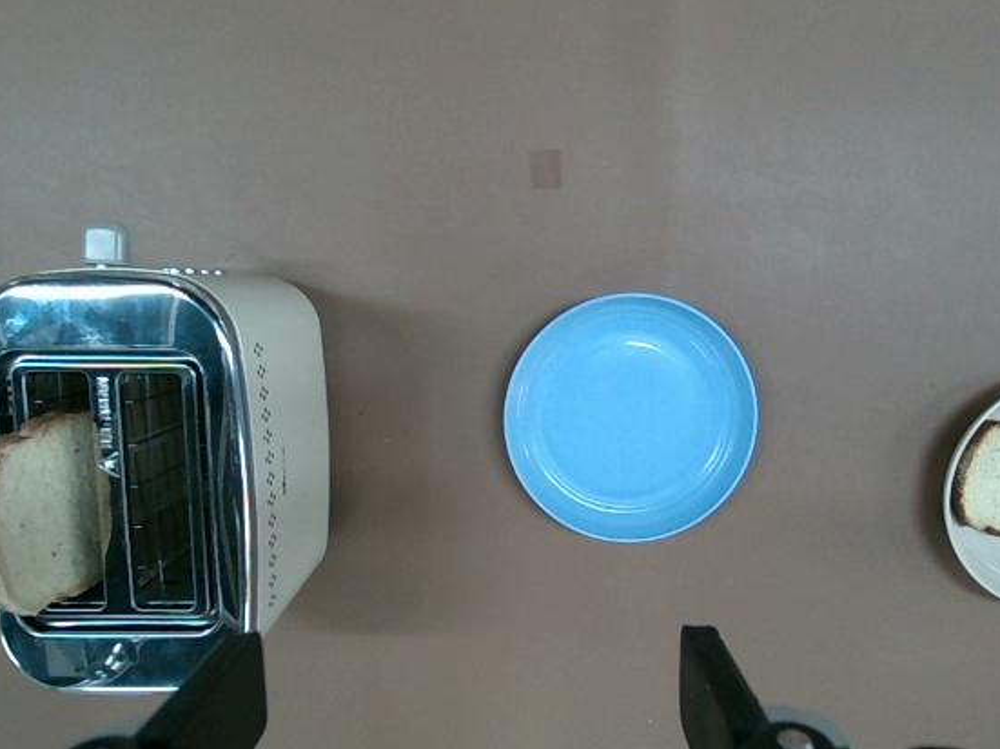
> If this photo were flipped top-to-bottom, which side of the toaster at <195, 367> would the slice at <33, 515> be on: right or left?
Left
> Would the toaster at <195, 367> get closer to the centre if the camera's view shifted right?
No
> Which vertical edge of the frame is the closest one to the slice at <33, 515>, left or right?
Left
